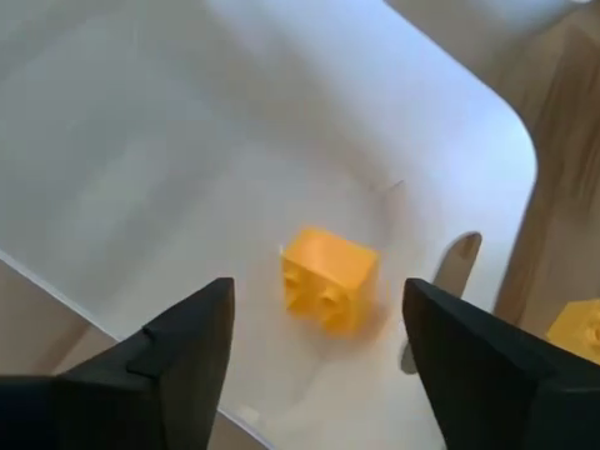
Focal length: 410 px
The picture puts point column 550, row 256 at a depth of 25.0cm.
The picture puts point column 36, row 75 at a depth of 16.7cm.
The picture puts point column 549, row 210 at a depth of 26.3cm.
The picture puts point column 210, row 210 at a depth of 17.9cm.
